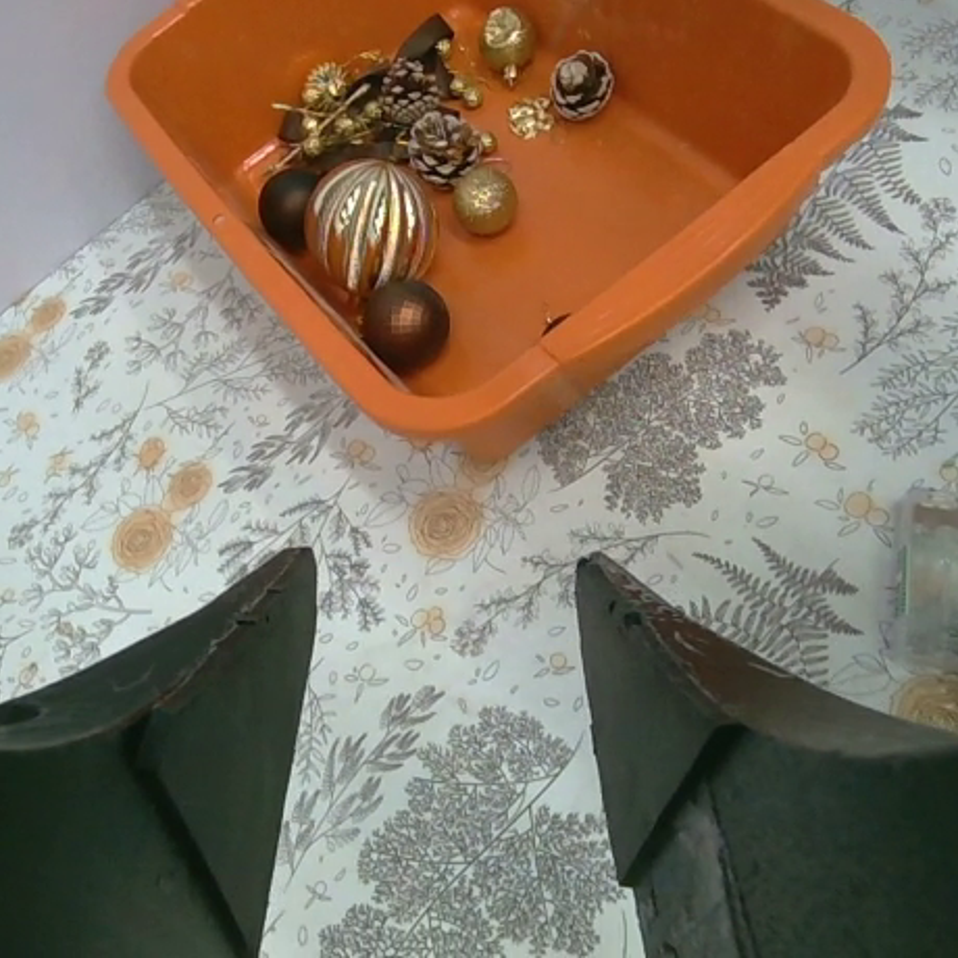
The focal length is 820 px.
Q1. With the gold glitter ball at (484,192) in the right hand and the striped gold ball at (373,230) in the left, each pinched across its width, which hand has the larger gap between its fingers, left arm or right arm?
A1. left arm

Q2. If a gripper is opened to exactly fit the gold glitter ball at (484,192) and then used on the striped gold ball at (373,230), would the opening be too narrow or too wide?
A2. too narrow

